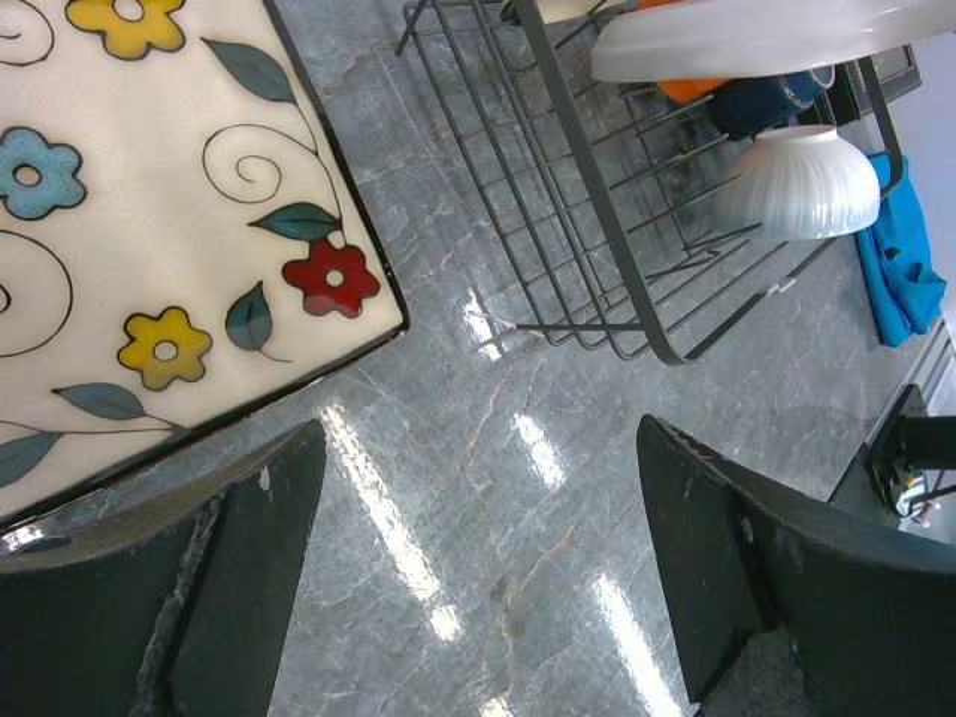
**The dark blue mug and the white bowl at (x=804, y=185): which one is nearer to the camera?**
The white bowl.

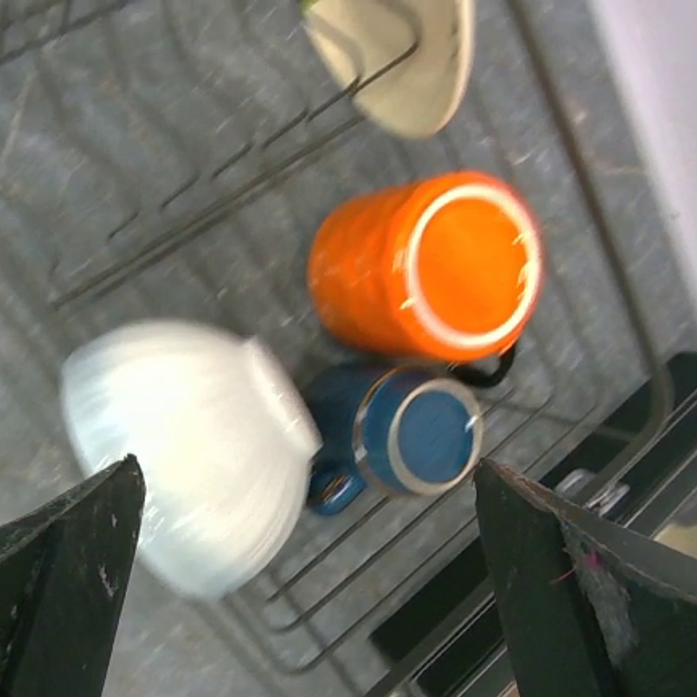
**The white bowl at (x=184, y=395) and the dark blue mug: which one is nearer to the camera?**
The white bowl.

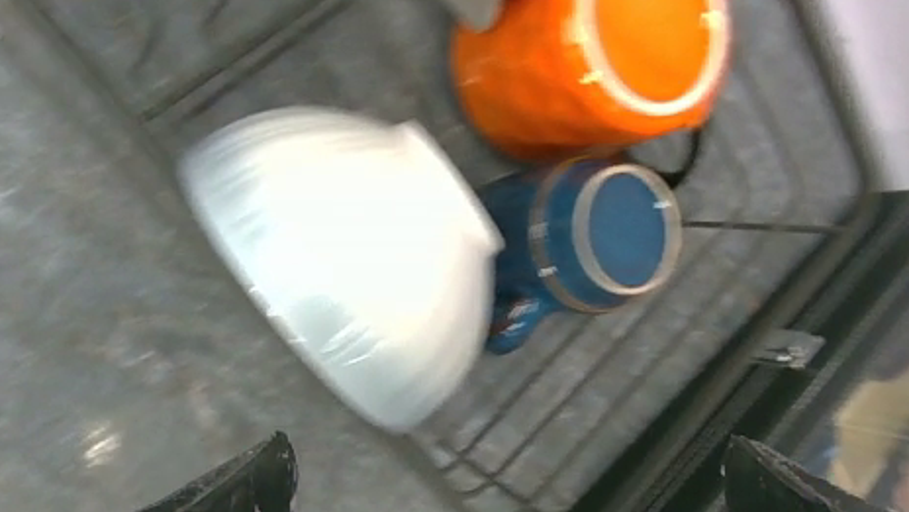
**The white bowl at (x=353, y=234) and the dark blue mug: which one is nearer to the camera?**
The white bowl.

